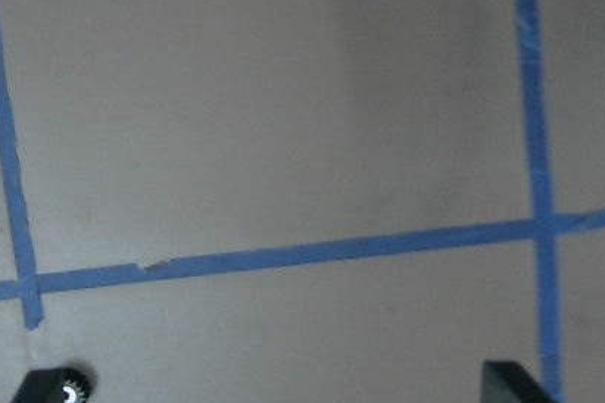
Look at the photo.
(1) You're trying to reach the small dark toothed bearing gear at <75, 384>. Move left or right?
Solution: Left!
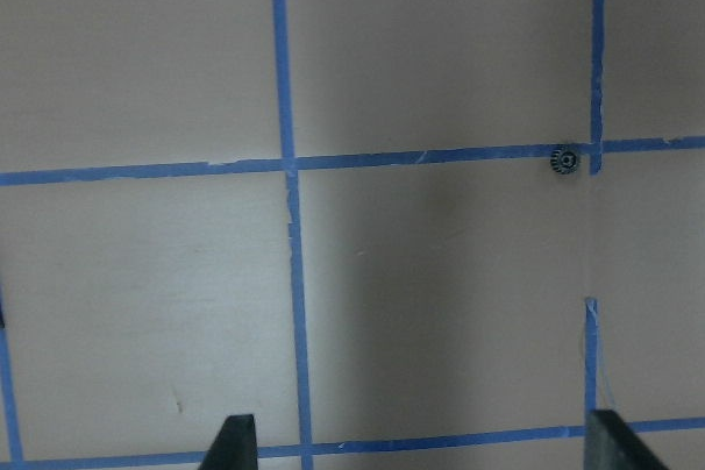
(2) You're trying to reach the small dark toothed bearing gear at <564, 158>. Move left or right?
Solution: Right!
